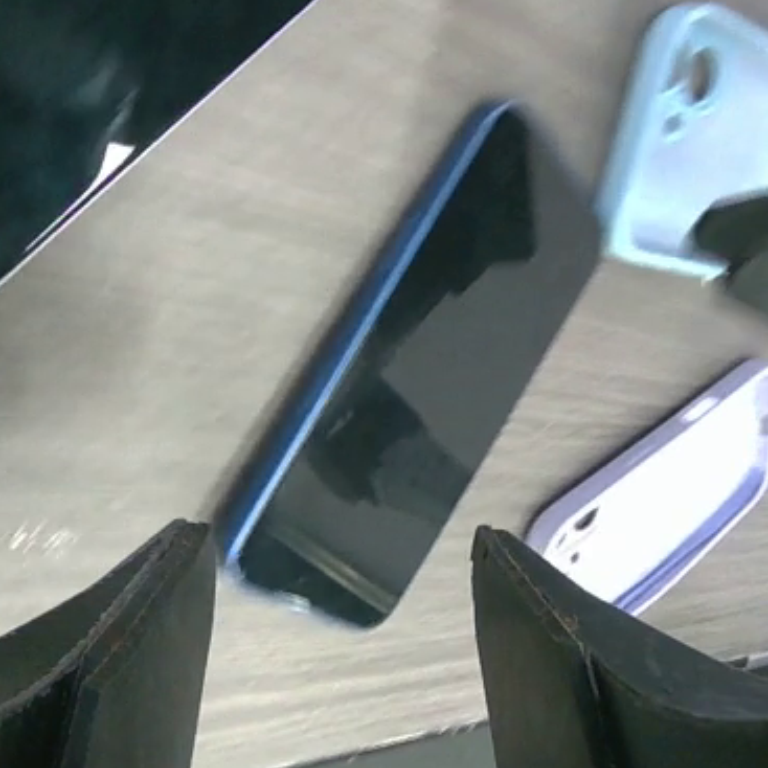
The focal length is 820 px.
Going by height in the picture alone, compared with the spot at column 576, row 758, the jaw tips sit higher.
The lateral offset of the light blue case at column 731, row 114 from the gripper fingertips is 13.4 cm right.
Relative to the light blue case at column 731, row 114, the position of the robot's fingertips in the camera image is lower.
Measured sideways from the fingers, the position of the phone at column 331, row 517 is 0.4 cm left.
